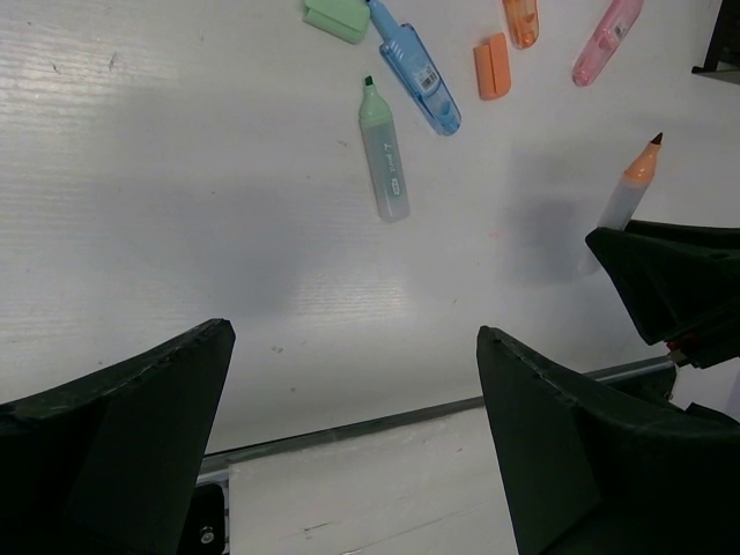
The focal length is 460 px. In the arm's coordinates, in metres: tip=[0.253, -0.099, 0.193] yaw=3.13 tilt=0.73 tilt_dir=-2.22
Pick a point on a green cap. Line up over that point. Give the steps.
Green cap: pixel (342, 17)
Spot straight below the gripper: (235, 230)
Error right in the picture ~ 0.072 m
Error up in the picture ~ 0.130 m
Picture right, in the arm's axes = (cos(yaw), sin(yaw)) = (cos(3.13), sin(3.13)) = (-1.000, 0.012)
Picture up, in the arm's axes = (-sin(yaw), cos(yaw)) = (-0.012, -1.000)
Move = error right * picture right + error up * picture up = 0.072 * (-1.000, 0.012) + 0.130 * (-0.012, -1.000) = (-0.074, -0.129) m
Goal = tip + move = (0.253, -0.099) + (-0.074, -0.129) = (0.179, -0.228) m
Distance to move = sqrt((-0.074)**2 + (-0.129)**2) = 0.149 m
Lined up before moving (within 0.02 m)? 0.149 >= 0.02, so no
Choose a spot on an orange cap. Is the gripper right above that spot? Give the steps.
Orange cap: pixel (491, 54)
Spot straight below the gripper: (235, 230)
Error right in the picture ~ 0.192 m
Error up in the picture ~ 0.118 m
Picture right, in the arm's axes = (cos(yaw), sin(yaw)) = (cos(3.13), sin(3.13)) = (-1.000, 0.012)
Picture up, in the arm's axes = (-sin(yaw), cos(yaw)) = (-0.012, -1.000)
Move = error right * picture right + error up * picture up = 0.192 * (-1.000, 0.012) + 0.118 * (-0.012, -1.000) = (-0.193, -0.116) m
Goal = tip + move = (0.253, -0.099) + (-0.193, -0.116) = (0.060, -0.215) m
Distance to move = sqrt((-0.193)**2 + (-0.116)**2) = 0.225 m
Lined up (within 0.02 m)? 0.225 >= 0.02, so no
